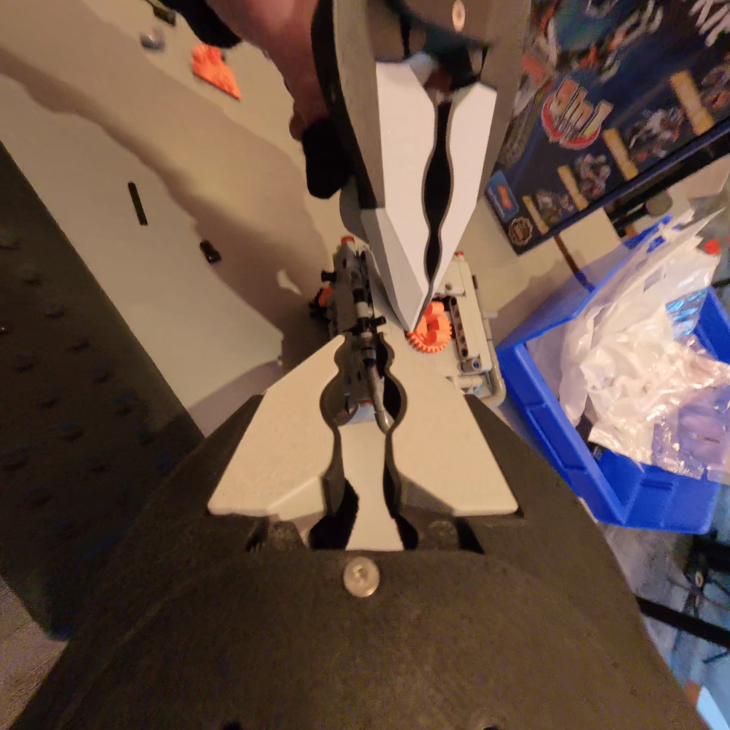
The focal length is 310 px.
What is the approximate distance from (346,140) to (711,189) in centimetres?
393.6

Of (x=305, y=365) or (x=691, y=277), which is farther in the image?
(x=691, y=277)

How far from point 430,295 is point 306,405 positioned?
3.64 inches

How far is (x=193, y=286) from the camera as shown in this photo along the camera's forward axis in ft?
0.728

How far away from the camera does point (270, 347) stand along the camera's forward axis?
23.6 cm

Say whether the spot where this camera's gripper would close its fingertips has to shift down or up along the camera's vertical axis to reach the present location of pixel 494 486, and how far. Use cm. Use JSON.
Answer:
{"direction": "down", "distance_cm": 4.2}

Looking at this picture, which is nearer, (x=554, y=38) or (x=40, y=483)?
(x=40, y=483)

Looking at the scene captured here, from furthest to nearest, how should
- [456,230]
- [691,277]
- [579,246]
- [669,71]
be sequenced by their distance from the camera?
[579,246] → [691,277] → [669,71] → [456,230]

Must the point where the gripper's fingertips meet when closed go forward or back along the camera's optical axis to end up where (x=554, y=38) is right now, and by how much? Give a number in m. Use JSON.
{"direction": "forward", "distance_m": 0.122}

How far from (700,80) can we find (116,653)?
416mm

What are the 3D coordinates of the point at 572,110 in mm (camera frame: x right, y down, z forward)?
(194, -239, 287)

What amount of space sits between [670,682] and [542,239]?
0.405 meters

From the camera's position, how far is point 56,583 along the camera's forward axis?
5.87 inches

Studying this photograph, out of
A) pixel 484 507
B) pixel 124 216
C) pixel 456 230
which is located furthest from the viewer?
pixel 124 216

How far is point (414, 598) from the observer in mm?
47

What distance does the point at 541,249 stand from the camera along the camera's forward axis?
418 millimetres

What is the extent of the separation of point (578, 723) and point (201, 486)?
70 millimetres

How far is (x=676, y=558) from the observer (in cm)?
207.1

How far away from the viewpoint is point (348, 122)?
0.326 ft

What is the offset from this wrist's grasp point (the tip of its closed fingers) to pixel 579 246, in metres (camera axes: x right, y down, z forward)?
(0.323, -0.164, 0.309)

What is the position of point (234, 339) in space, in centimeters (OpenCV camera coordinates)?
(-9.7, -1.9, 22.6)

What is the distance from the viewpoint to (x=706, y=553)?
7.026 feet

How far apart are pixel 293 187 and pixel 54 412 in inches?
9.38

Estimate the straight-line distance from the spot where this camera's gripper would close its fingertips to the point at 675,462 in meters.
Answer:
0.347

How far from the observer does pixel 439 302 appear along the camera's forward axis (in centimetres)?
17.5

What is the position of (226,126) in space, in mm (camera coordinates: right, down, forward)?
(-117, -202, 259)
